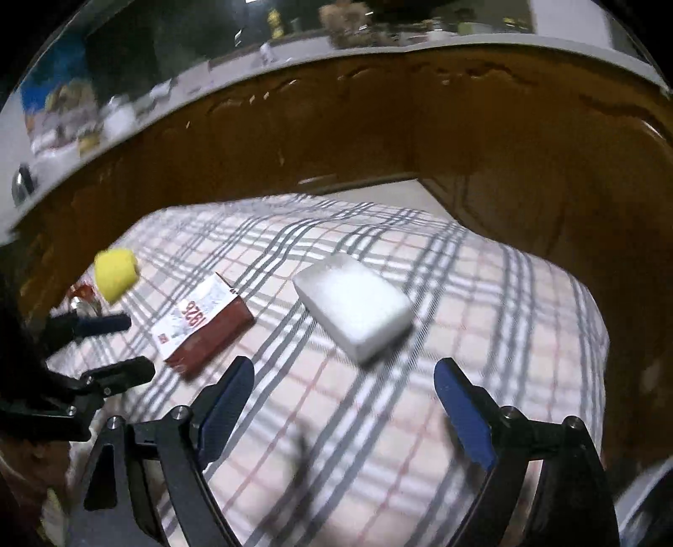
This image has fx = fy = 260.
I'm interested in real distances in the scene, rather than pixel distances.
**Give an estimate of the distance between pixel [149, 144] and pixel [280, 309].**
143.5 cm

**In this picture, how far from the camera is pixel [196, 229]?**
34.8 cm

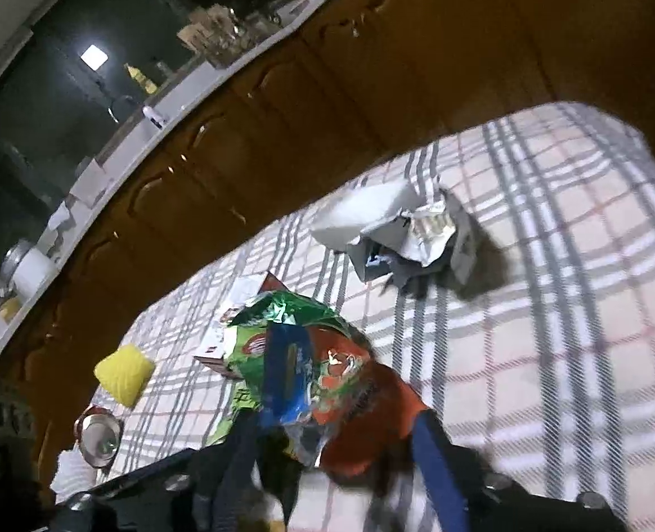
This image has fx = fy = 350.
**Give an estimate of the distance between pixel [541, 247] and pixel [71, 376].**
132.4 cm

**In this picture, how far from the camera is pixel [71, 376]?**
92.9 cm

